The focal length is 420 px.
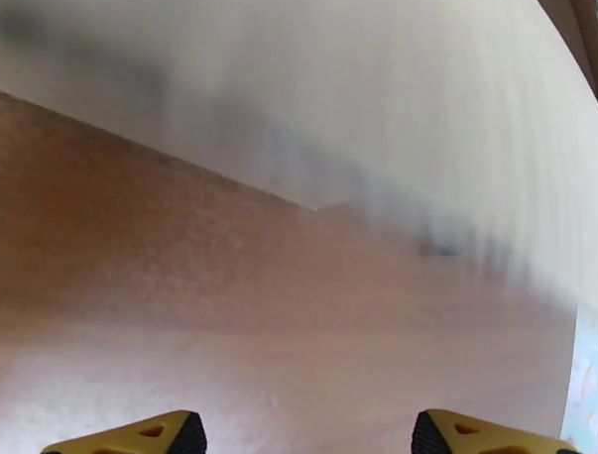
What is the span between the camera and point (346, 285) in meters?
0.253

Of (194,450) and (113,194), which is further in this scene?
(113,194)

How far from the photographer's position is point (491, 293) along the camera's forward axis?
0.356m

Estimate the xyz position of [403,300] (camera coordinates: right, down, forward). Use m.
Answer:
(0.072, 0.052, 0.283)

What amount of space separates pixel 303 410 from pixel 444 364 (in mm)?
140

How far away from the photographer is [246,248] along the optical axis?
8.50 inches

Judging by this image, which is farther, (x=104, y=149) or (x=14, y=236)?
(x=104, y=149)

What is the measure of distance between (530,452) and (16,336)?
18.7cm

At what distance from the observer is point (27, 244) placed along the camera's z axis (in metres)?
0.152

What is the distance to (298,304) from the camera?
0.757ft

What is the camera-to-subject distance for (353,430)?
9.70 inches

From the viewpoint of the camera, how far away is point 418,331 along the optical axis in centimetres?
28.9

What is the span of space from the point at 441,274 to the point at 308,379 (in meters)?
0.143

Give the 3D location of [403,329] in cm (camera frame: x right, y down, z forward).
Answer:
(7.2, 7.2, 28.0)

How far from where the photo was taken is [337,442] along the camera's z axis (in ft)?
0.781

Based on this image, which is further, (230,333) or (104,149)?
(230,333)

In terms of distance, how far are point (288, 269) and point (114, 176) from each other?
0.344ft
